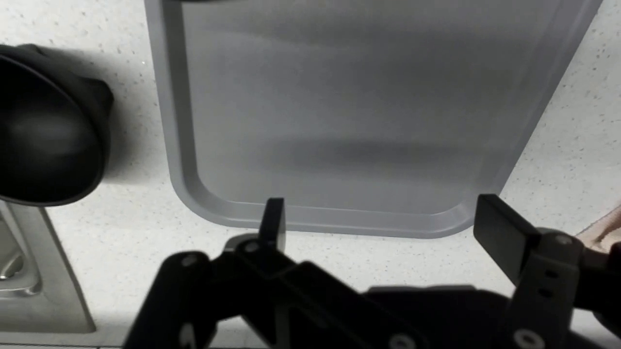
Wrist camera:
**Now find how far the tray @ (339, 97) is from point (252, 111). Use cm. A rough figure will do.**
about 7 cm

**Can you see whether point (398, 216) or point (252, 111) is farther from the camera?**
point (398, 216)

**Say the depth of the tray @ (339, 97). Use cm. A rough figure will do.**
about 29 cm

